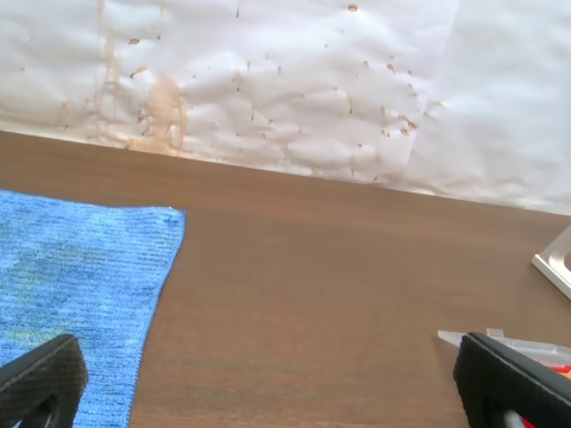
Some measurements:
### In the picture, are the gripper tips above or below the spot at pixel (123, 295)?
Below

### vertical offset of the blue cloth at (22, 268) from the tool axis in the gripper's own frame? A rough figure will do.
Down by 119 millimeters

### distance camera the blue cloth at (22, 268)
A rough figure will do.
~339 millimeters

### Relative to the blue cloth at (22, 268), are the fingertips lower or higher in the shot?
Lower

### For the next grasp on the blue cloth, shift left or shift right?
Left

